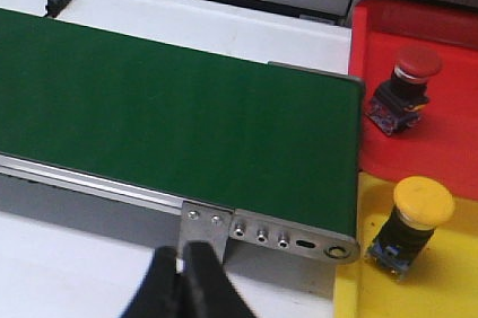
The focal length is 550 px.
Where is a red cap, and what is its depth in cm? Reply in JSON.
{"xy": [417, 60], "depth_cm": 44.9}
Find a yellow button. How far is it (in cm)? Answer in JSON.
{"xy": [425, 203], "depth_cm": 35.4}
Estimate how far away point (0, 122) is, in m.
0.394
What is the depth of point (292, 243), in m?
0.352
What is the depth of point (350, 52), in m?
0.528
